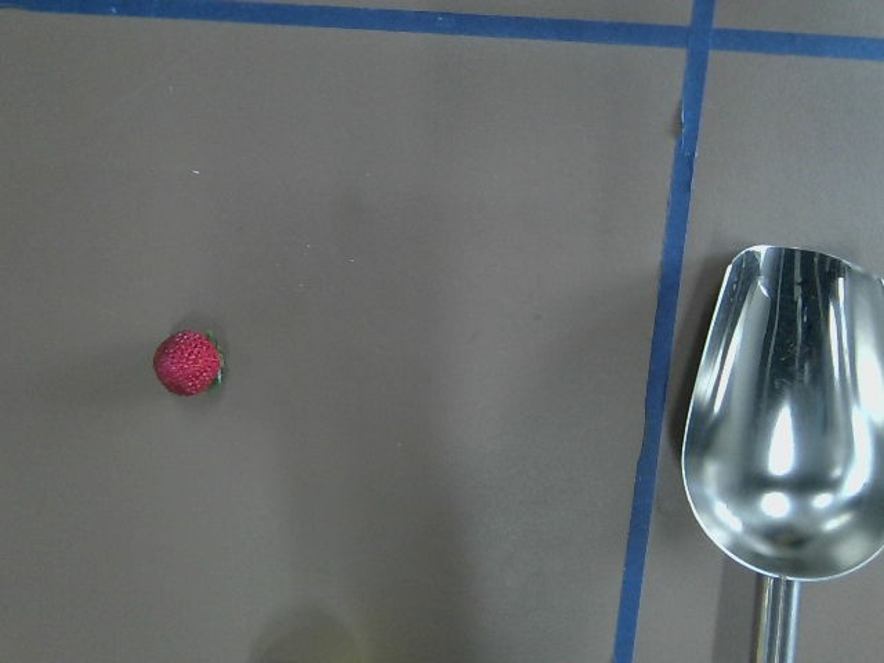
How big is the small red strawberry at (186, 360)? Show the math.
True size ~ 3.1 cm
Opposite edges: (174, 334), (202, 391)
Size in the image = sqrt((202 - 174)**2 + (391 - 334)**2) = 64 px
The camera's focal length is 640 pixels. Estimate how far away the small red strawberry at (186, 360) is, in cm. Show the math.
Distance = focal length * true size / size in the image = 640 * 3.1 / 64 = 31.0 cm
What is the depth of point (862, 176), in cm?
29.8
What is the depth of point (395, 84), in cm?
31.0
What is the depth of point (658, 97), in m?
0.301
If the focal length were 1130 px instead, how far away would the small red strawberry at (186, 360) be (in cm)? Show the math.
Distance = focal length * true size / size in the image = 1130 * 3.1 / 64 = 54.7 cm
